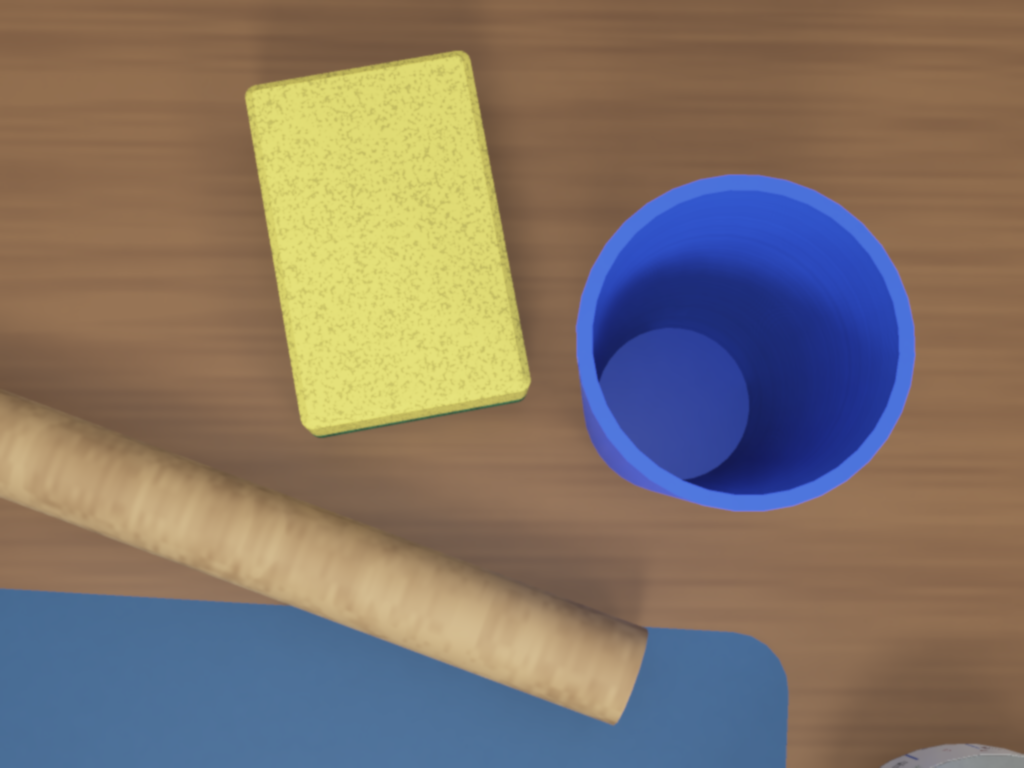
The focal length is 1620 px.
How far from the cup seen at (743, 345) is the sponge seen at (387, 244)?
around 9.2 centimeters

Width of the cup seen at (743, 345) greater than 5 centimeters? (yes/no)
yes

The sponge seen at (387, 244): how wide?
around 5.6 centimeters

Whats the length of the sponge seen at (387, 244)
around 8.8 centimeters

